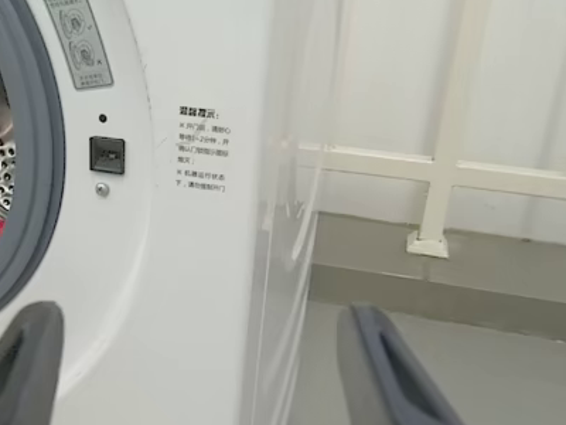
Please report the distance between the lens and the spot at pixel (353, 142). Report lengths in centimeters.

119.2 cm

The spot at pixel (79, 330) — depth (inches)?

17.0 in

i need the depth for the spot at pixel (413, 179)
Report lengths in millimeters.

1156 mm

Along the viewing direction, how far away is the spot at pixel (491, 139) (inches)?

46.8 in

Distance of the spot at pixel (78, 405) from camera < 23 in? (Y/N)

Y

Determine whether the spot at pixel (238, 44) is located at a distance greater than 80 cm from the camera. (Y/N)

N

